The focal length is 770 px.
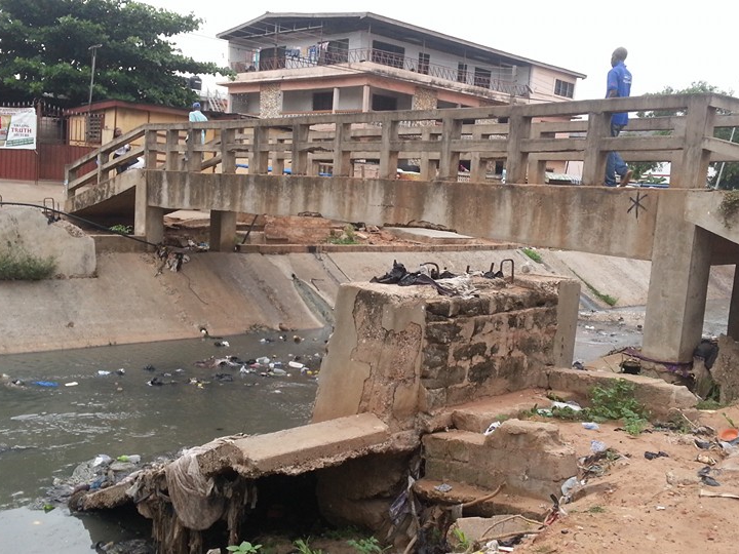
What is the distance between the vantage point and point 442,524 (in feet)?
16.7

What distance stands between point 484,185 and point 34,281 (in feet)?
26.6

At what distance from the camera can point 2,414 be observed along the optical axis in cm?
913

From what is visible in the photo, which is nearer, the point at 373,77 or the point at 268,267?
the point at 268,267

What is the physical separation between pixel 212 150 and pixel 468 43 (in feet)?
77.0

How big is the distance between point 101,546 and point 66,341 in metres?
7.11

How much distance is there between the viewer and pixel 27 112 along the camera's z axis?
21.1m

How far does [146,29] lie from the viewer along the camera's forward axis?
25.1 metres

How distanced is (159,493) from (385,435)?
5.61 feet

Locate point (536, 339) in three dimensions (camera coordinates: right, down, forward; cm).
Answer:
(148, 55, 683)

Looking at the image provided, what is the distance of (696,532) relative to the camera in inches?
144

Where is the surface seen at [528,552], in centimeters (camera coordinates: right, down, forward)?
(74, 129, 360)

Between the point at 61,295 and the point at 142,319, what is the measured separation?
1.39 meters

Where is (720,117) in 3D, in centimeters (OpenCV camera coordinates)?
(387, -176, 848)

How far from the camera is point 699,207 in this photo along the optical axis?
24.6ft

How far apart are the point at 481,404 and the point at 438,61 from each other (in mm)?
31220

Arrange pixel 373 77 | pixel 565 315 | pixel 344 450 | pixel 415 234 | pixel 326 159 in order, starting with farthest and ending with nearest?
pixel 373 77 → pixel 415 234 → pixel 326 159 → pixel 565 315 → pixel 344 450

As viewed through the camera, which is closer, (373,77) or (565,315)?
(565,315)

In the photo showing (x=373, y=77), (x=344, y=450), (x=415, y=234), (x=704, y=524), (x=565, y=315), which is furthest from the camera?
(x=373, y=77)

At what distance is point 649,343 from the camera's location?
7893 mm

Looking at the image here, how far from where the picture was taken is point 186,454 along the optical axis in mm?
5249

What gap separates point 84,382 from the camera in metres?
10.7
